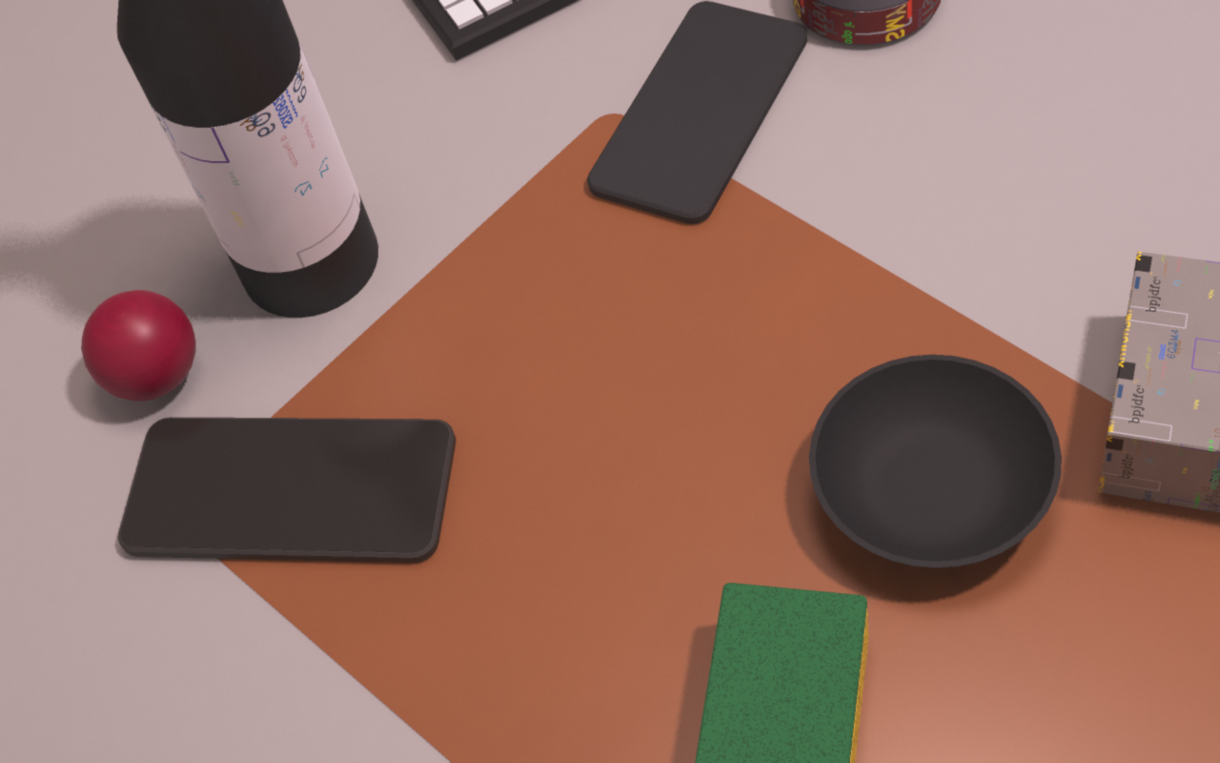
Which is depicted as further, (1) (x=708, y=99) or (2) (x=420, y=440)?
(1) (x=708, y=99)

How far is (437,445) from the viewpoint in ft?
2.876

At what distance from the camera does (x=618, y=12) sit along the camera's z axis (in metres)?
1.039

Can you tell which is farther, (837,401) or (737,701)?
(837,401)

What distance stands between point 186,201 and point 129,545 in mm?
225

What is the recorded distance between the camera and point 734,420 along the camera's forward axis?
34.28 inches

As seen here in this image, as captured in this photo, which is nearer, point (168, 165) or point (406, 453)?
point (406, 453)

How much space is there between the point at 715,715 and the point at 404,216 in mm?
360

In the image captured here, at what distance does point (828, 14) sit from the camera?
3.220 ft

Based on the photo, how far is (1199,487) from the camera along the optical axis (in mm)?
794

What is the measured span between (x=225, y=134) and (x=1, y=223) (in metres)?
0.252

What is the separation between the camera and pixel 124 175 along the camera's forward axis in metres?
1.021

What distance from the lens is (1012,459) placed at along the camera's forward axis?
827 mm

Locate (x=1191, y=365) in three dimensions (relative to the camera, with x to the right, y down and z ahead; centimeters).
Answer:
(25.8, -0.7, 79.2)

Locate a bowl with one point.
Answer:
(935,461)

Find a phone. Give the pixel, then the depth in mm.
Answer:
[698,112], 975 mm

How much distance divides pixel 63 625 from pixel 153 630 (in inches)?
1.84

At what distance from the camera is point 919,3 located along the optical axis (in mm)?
977

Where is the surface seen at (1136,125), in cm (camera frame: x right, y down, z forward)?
(27.7, -13.5, 93.9)
